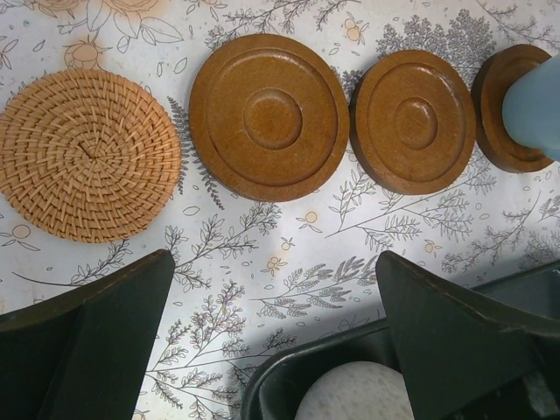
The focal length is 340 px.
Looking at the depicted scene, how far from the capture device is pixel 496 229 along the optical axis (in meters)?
0.298

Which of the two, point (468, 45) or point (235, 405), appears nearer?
point (235, 405)

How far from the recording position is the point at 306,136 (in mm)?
232

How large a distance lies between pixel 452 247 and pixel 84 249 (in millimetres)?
273

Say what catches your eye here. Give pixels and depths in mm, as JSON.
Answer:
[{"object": "light blue cup", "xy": [532, 105], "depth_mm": 257}, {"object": "woven coaster", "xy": [87, 156], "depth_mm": 194}]

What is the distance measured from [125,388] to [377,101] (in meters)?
0.229

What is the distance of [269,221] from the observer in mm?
234

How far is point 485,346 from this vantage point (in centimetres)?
7.2

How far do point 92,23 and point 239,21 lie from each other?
89mm

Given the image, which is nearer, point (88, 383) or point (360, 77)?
point (88, 383)

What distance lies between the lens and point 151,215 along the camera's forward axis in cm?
20.5

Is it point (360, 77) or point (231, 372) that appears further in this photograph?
point (360, 77)

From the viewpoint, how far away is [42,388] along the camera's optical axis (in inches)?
2.75

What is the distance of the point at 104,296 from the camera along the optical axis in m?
0.094

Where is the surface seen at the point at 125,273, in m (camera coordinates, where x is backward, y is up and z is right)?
(-0.112, -0.019, -0.052)

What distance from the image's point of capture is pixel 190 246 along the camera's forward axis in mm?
219

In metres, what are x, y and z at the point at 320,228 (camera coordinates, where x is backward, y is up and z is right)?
(-0.246, -0.010, 0.028)

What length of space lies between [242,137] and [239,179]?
2.8cm
